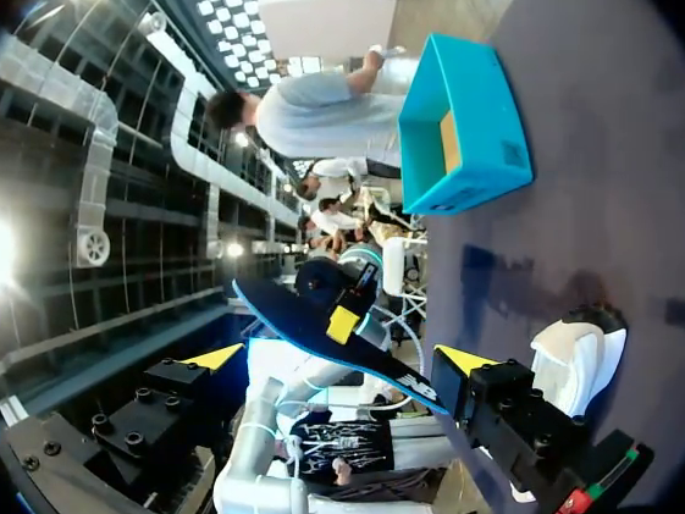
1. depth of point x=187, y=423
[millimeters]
52 mm
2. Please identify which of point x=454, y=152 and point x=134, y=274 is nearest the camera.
Point x=454, y=152
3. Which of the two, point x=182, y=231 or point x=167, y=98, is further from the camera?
Point x=182, y=231
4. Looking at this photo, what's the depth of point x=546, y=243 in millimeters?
299 mm
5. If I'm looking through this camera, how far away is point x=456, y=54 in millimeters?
319 mm
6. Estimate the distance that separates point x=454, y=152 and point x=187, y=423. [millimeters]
725 mm
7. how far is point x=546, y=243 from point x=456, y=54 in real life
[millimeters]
358 mm
